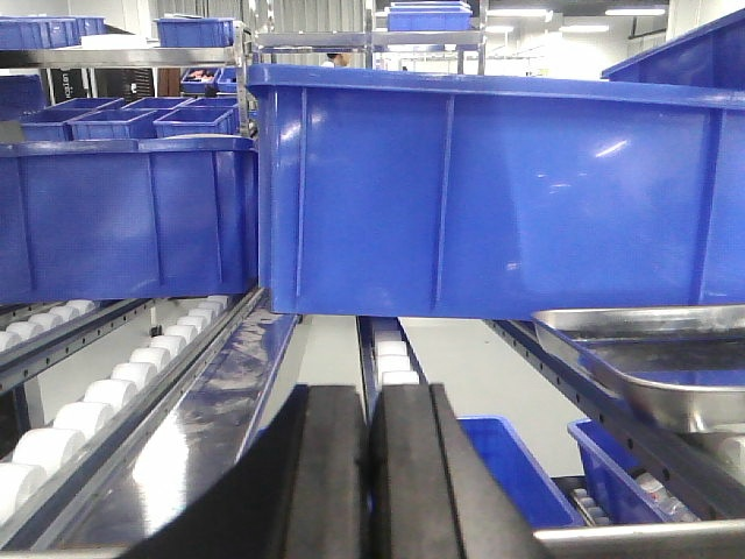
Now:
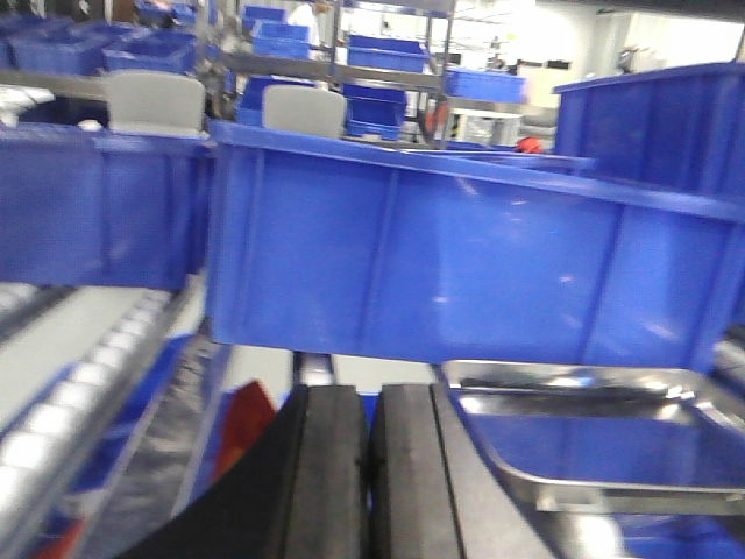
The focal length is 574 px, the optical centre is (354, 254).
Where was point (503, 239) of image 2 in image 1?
[583, 165]
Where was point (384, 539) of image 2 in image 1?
on the gripper
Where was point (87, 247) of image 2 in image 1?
[140, 254]
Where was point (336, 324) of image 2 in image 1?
[404, 281]
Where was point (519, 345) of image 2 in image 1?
[618, 289]
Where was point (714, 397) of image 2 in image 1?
out of view
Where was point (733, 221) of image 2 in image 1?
out of view
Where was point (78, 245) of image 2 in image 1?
[131, 253]
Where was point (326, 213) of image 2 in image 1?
[380, 155]
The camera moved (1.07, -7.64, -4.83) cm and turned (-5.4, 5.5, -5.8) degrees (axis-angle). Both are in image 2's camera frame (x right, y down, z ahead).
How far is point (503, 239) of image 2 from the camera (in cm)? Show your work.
Match in image 1: (583, 165)
Lens distortion: small
With the camera's turn undone = (583, 165) rotated by (5.4, -5.5, 5.8) degrees = (535, 133)
Parallax in y = 133 - 239 = -106 px
Pixels from centre = 133 - 254 = -121 px
Depth = (focal length * move down - pixels from centre * move ahead) / parallax = (574 * (-7.64) - (-121) * (-4.83)) / (-106) = (-4385.36 - 584.43) / (-106) = -4969.79 / (-106) = 46.9 cm
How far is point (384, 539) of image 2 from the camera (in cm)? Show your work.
Match in image 1: it moves with the camera, so can't triangulate
Depth by eye ~ 7.1 cm
